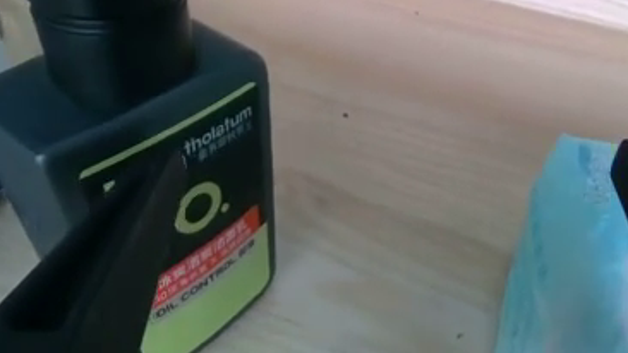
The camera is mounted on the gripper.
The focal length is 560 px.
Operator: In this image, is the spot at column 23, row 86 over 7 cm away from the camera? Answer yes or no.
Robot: Yes.
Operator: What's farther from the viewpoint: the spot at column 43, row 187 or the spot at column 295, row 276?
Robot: The spot at column 295, row 276.
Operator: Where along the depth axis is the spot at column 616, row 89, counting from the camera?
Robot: 29.6 cm.
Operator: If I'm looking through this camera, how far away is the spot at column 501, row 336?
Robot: 18.1 cm.
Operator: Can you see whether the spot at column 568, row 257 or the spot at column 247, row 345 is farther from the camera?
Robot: The spot at column 247, row 345.
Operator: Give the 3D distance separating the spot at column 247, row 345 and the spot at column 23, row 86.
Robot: 11.0 cm.
